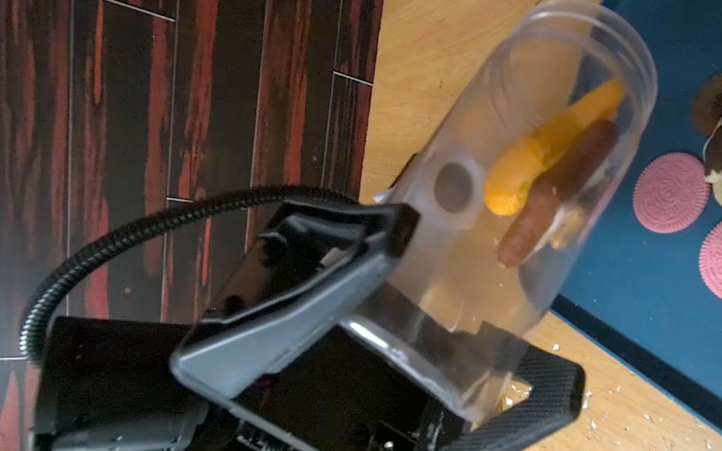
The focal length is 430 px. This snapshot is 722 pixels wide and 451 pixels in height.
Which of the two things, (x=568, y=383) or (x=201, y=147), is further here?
(x=201, y=147)

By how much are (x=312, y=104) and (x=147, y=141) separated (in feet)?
0.802

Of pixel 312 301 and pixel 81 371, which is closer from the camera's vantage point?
pixel 312 301

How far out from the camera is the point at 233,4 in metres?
0.694

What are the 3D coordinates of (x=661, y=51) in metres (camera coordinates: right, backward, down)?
(0.183, -0.247, -0.098)

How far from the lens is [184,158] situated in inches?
27.32

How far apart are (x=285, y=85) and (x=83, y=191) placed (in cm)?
31.6

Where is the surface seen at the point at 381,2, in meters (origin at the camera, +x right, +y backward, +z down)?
(0.043, -0.766, -0.343)

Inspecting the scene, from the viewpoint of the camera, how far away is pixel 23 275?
0.644 metres

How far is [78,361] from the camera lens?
177 mm

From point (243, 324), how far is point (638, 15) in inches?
11.56

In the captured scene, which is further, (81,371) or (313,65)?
(313,65)

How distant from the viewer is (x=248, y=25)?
2.308ft

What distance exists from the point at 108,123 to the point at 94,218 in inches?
4.87

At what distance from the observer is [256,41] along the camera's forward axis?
27.96 inches

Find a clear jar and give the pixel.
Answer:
(534, 166)

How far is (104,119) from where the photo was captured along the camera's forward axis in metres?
0.655

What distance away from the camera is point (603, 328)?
0.254 meters
